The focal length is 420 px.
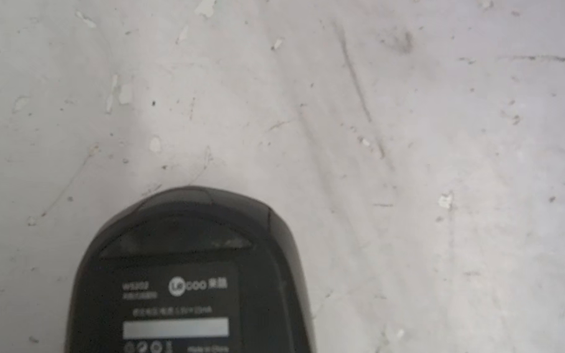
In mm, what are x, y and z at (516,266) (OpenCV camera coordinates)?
(57, 22, 119)

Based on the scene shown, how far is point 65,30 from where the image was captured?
0.429 ft

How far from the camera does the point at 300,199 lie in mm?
121

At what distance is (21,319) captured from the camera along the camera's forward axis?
114 millimetres

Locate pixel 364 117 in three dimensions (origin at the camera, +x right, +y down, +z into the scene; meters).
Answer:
(0.021, -0.014, 0.125)

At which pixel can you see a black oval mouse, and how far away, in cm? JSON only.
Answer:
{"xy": [187, 335], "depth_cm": 7.9}

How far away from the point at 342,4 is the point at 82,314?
106 mm

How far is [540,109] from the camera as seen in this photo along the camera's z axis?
126 mm

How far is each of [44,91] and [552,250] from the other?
0.150m

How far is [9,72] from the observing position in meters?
0.128

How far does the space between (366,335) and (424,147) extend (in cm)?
5.0

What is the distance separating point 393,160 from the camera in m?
0.123

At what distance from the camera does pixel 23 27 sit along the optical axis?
5.15 inches

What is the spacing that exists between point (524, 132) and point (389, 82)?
0.116ft

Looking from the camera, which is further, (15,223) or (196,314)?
(15,223)

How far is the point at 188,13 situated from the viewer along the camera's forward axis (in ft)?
0.431

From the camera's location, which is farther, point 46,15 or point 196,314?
point 46,15
